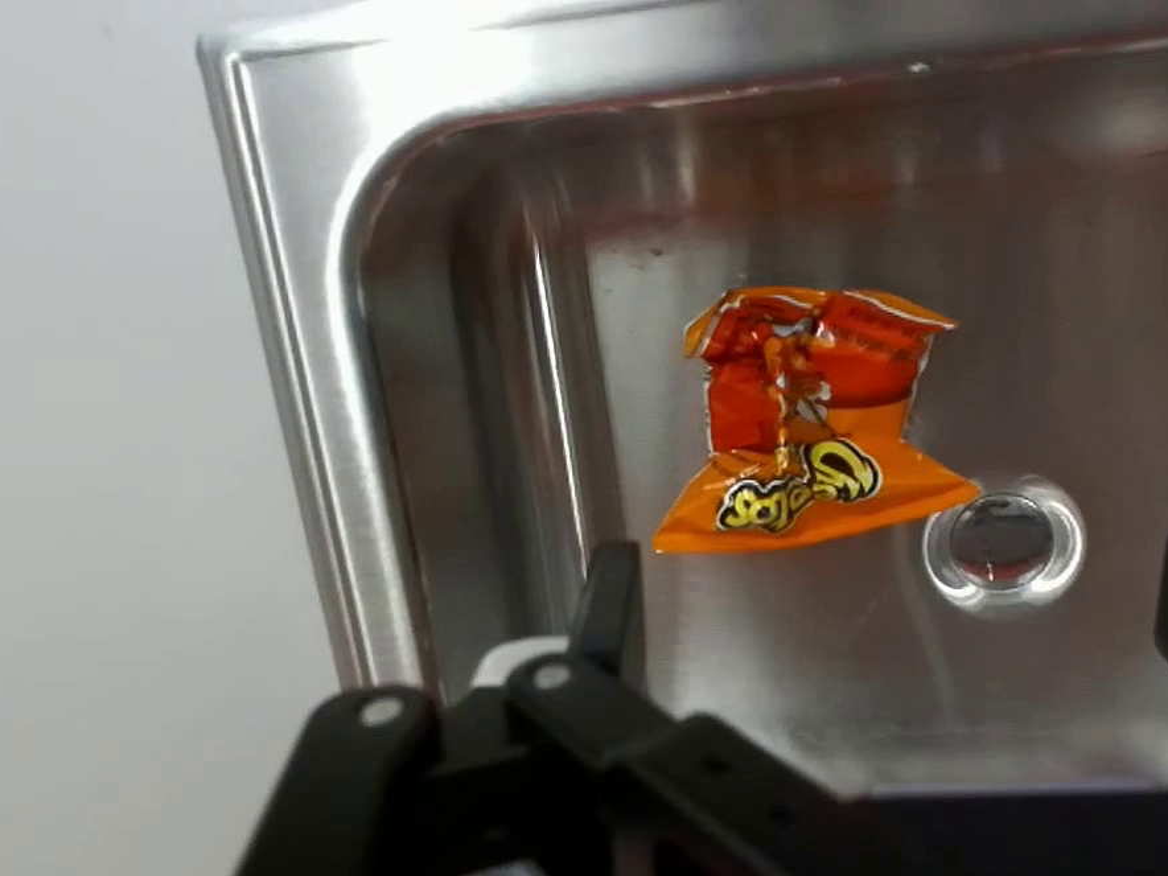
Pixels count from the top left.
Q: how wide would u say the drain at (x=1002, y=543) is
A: 0.065 metres.
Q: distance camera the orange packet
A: 0.356 metres.
